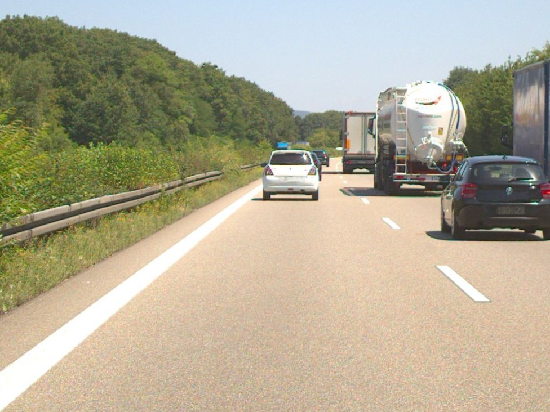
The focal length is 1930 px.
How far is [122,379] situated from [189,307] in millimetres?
5854

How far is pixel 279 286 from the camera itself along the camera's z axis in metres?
21.2

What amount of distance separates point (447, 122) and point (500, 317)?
45.0 meters

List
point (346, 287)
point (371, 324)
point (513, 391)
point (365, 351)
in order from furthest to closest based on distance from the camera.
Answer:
point (346, 287) → point (371, 324) → point (365, 351) → point (513, 391)

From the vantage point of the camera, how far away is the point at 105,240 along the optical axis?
2683 cm

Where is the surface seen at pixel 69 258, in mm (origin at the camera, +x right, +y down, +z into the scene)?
(-2426, 617, 22841)

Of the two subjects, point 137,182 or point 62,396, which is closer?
point 62,396

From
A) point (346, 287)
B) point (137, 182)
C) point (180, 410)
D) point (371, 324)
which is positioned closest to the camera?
point (180, 410)

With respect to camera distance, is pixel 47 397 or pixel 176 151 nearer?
pixel 47 397

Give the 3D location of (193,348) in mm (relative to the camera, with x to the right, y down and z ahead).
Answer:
(-621, 1072, 14713)

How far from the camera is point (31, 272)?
19803 mm

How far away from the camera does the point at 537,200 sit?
3101 cm

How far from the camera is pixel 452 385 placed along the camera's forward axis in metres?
12.6

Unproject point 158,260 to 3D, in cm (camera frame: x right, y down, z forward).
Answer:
(-158, 73, 2623)

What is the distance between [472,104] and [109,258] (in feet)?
125

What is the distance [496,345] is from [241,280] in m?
7.61

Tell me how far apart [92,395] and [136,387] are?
1.60ft

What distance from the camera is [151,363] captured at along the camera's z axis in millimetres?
13612

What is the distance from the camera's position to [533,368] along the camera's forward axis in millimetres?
13402

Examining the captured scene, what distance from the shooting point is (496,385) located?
491 inches

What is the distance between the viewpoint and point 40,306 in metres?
18.3

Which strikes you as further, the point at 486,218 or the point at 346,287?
the point at 486,218

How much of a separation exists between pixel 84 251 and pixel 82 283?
3429mm
